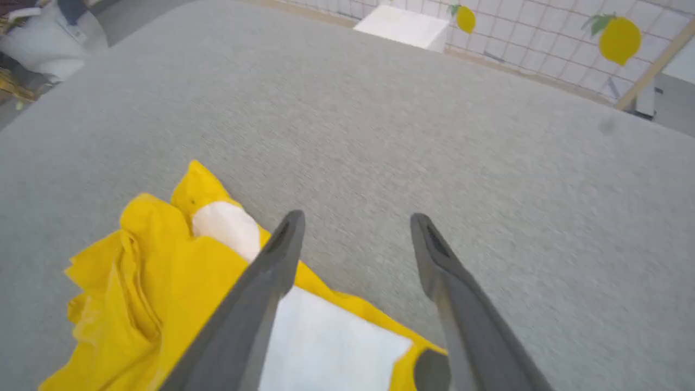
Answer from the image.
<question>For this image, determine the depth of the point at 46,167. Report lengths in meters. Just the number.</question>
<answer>0.273</answer>
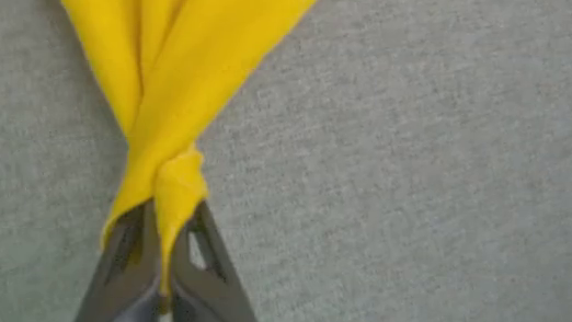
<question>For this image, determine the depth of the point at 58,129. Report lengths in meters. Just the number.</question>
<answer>0.106</answer>
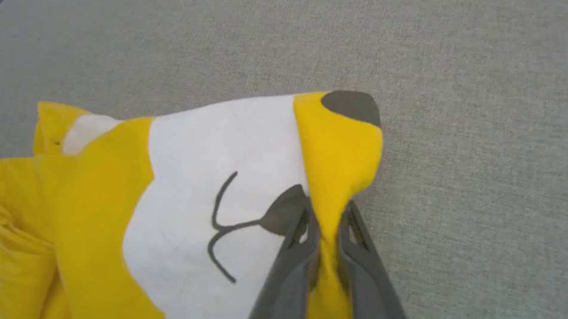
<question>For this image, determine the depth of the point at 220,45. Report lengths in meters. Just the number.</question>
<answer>0.215</answer>
